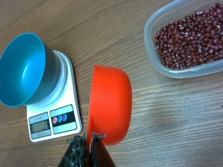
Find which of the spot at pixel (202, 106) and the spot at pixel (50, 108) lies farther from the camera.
The spot at pixel (50, 108).

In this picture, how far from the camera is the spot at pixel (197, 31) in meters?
0.268 metres.

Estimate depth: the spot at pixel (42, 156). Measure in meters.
0.381 metres.

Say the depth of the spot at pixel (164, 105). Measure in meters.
0.304 metres.

